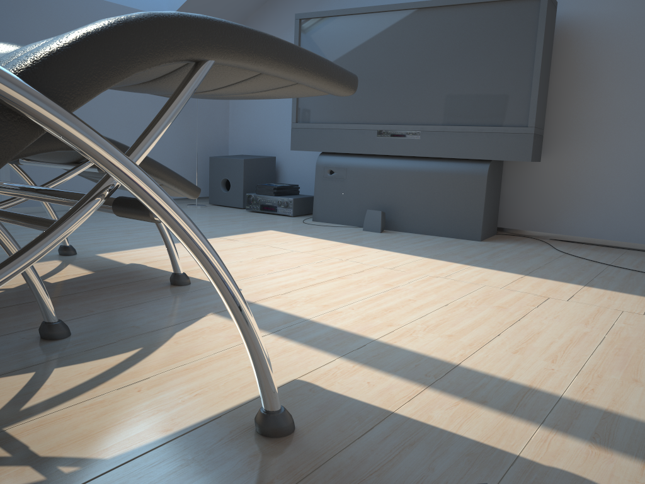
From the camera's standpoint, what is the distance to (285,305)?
1.86m

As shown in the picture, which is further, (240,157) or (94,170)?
(240,157)

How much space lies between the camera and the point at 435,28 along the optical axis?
3453 millimetres

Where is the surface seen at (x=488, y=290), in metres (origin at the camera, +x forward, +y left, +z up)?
(2.18, -0.65, -0.19)

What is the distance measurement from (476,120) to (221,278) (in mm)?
2872

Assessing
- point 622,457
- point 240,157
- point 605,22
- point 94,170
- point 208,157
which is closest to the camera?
point 622,457

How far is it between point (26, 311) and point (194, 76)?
1.17 m

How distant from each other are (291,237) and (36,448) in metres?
2.35

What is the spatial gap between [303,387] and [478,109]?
103 inches

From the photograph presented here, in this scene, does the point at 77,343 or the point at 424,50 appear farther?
the point at 424,50

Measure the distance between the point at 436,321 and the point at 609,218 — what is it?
220 cm

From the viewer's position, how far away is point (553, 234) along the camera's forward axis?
3608mm

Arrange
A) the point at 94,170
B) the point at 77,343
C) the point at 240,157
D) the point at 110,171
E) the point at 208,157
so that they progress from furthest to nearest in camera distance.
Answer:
the point at 208,157
the point at 240,157
the point at 94,170
the point at 77,343
the point at 110,171

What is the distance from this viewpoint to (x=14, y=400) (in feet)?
3.64

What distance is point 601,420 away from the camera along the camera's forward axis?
113 centimetres

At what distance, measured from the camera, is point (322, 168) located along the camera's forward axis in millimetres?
3933

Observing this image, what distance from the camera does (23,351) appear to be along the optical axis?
136cm

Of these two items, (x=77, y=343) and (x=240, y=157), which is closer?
(x=77, y=343)

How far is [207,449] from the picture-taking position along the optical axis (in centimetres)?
96

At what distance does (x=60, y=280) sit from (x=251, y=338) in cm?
139

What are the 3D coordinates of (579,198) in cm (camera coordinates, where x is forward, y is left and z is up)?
(350, -161, 27)

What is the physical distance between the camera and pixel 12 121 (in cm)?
62

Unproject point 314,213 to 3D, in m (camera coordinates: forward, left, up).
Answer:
(4.00, 0.06, 0.21)
